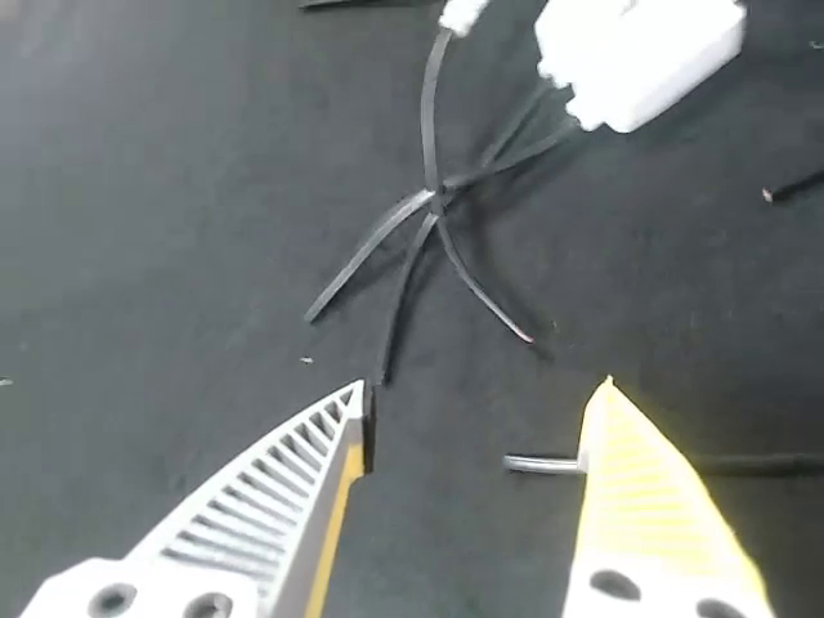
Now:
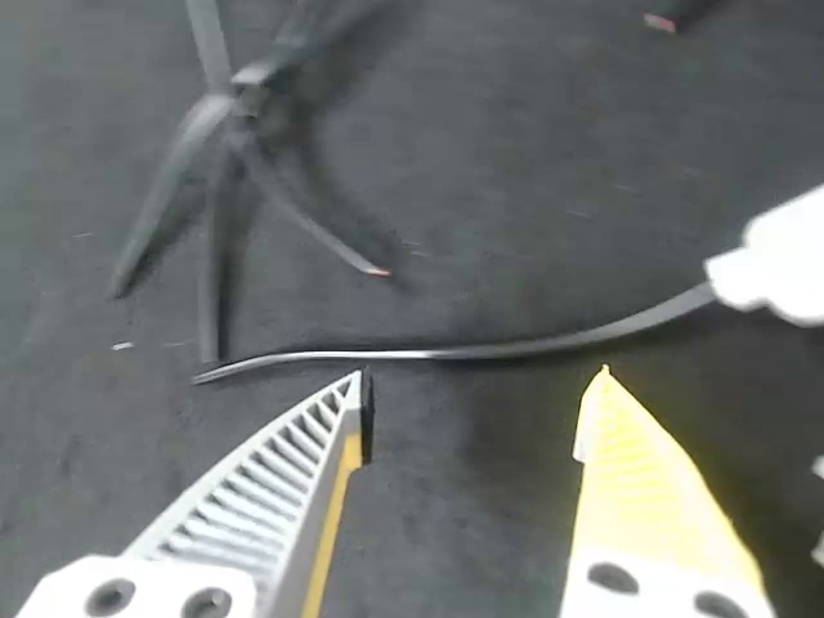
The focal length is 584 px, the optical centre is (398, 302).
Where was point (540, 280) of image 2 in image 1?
[652, 369]
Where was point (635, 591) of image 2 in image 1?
on the gripper
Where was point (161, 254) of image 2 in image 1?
[350, 296]
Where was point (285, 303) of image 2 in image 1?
[444, 350]
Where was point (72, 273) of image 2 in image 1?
[276, 298]
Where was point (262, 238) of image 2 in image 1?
[433, 299]
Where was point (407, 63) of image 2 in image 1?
[568, 192]
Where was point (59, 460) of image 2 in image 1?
[241, 438]
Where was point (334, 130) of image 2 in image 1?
[503, 230]
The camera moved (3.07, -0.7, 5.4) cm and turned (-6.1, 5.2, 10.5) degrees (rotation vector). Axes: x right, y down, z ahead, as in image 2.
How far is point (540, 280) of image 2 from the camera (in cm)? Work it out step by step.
Match in image 1: (652, 369)
Lens distortion: small
With the camera's turn undone = (652, 369) rotated by (6.1, -5.2, -10.5) degrees = (593, 265)
Parallax in x = 593 − 540 = 53 px
Pixels from centre = 593 − 398 = 195 px
Depth = (focal length × move right − pixels from centre × move ahead) / parallax = (584 × 3.07 − 195 × 5.4) / 53 = (1792.88 − 1053) / 53 = 739.88 / 53 = 14.0 cm
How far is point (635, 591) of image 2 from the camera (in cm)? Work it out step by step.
Match in image 1: it moves with the camera, so can't triangulate
Depth by eye ≈ 7.3 cm
